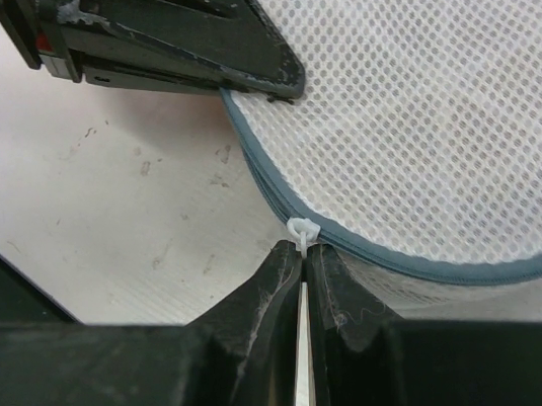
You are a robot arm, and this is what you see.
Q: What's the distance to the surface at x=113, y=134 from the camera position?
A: 348 mm
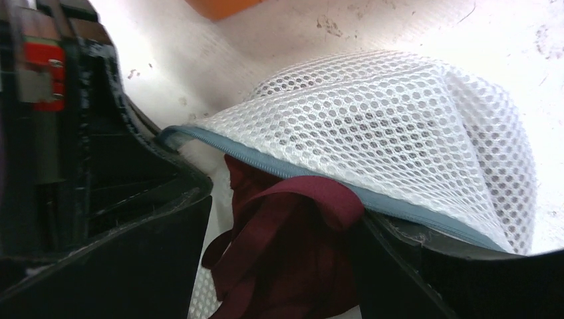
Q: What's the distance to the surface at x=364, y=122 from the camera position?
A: 118 mm
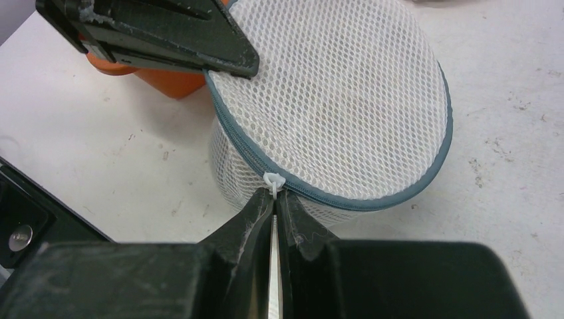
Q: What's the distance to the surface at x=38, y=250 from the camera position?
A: 323 mm
